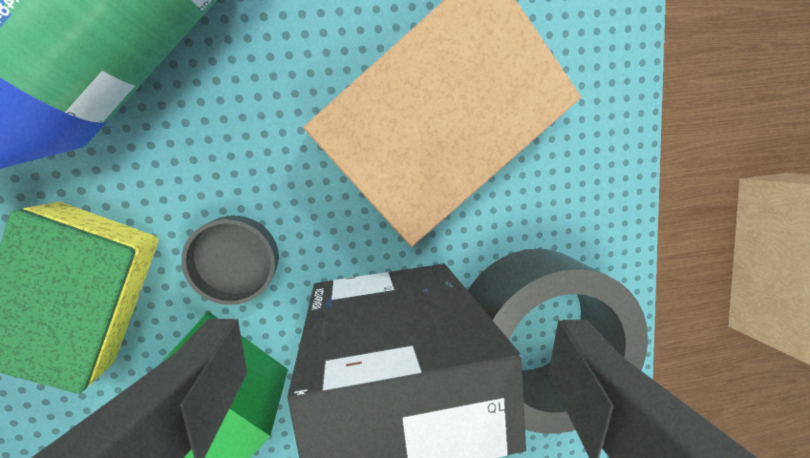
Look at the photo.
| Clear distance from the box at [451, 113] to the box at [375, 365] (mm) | 23 mm |
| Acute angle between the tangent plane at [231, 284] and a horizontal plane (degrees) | 0 degrees |
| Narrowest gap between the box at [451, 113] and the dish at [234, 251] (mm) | 59 mm |
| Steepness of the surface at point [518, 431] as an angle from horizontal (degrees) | 0 degrees |
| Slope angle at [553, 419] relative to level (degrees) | 0 degrees |
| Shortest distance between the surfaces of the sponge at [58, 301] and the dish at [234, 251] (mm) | 18 mm |
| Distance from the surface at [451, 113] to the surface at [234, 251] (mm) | 150 mm |
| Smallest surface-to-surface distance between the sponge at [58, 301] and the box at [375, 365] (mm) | 93 mm |
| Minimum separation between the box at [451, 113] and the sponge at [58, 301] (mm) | 108 mm |
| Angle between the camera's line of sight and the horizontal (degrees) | 76 degrees |
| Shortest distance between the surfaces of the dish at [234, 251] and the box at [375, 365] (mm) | 24 mm |
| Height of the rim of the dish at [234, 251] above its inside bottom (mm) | 12 mm |
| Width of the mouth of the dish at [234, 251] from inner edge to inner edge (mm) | 46 mm |
